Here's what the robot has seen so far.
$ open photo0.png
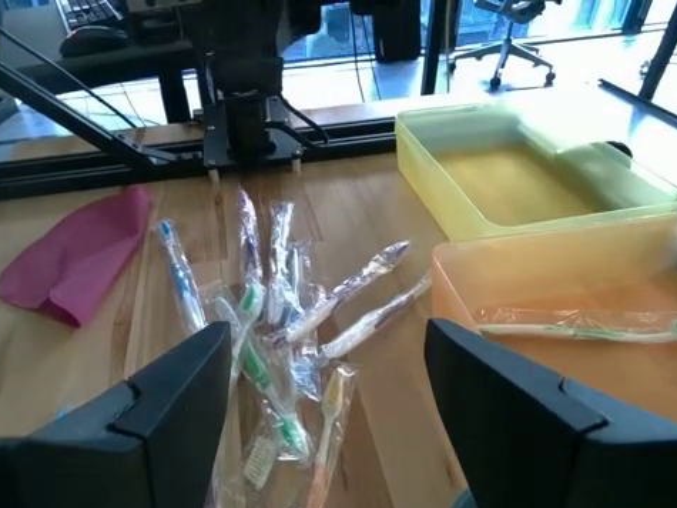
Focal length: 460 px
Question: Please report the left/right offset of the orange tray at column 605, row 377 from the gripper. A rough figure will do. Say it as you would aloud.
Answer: twenty-one centimetres to the right

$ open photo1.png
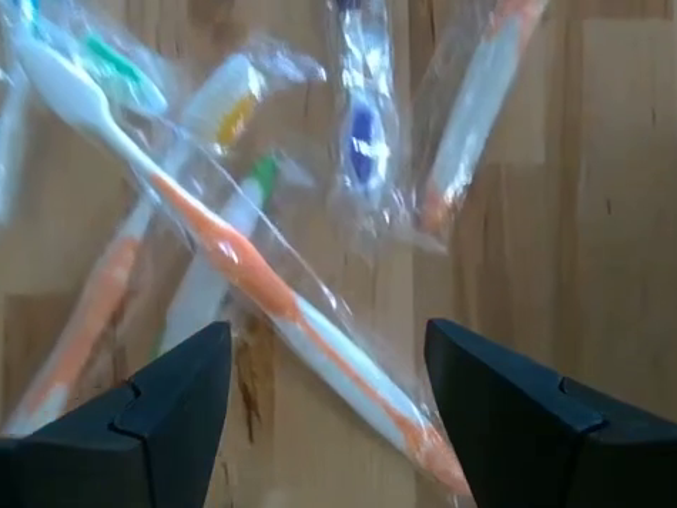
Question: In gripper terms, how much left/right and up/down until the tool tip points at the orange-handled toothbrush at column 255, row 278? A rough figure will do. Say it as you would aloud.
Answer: two centimetres to the left and zero centimetres up

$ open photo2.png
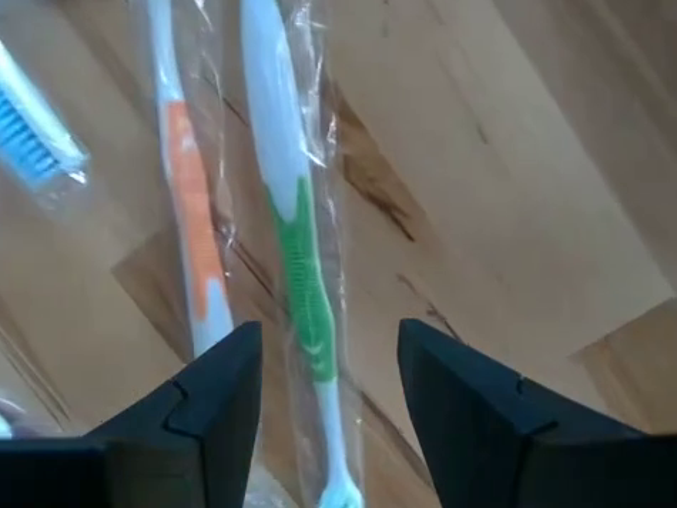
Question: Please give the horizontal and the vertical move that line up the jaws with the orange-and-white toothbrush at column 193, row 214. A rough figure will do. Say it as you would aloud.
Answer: four centimetres to the left and two centimetres up

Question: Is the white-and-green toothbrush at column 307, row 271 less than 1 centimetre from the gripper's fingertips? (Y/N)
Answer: N

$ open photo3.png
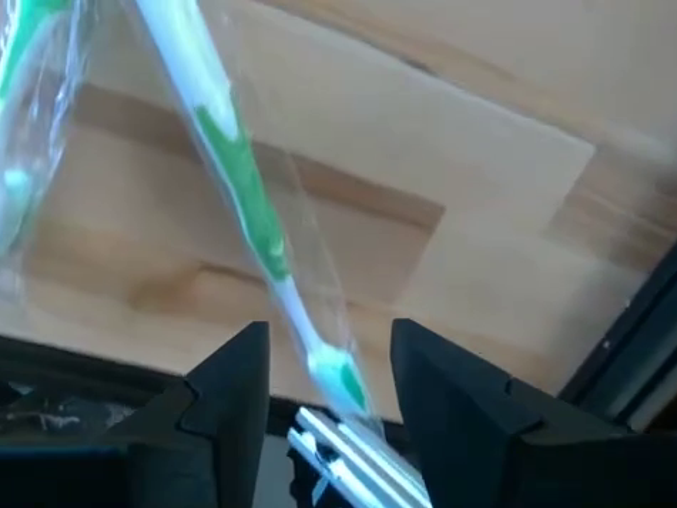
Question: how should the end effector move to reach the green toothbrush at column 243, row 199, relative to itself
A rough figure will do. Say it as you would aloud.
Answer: three centimetres to the left, two centimetres up and four centimetres forward

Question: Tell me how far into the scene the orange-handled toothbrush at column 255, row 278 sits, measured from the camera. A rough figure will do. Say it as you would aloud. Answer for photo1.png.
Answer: thirteen centimetres

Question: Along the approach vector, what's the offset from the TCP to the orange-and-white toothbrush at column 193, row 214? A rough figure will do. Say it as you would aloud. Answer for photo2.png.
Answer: three centimetres

